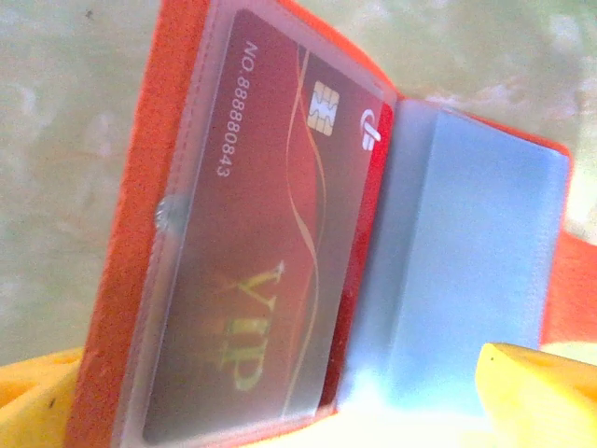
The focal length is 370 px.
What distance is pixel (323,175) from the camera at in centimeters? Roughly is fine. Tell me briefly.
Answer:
Close to 9 centimeters.
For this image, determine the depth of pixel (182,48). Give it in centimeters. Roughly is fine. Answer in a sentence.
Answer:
It's roughly 6 centimeters from the lens.
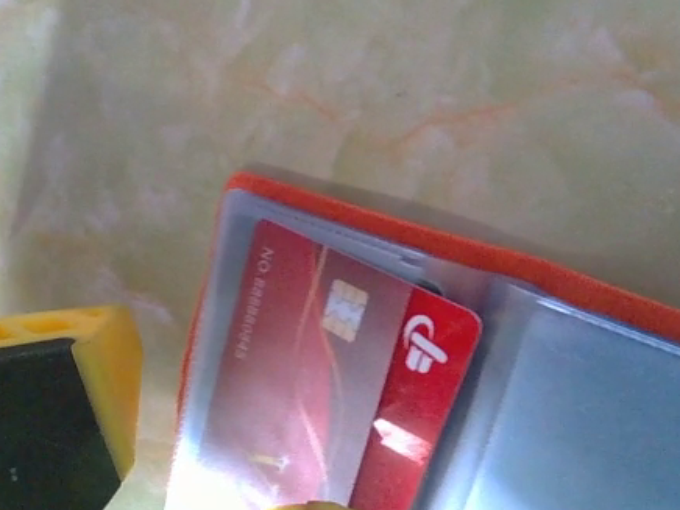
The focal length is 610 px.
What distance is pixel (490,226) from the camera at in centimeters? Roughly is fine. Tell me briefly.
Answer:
Close to 12 centimeters.
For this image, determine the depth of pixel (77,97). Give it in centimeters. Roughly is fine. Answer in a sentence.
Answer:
It's roughly 18 centimeters from the lens.
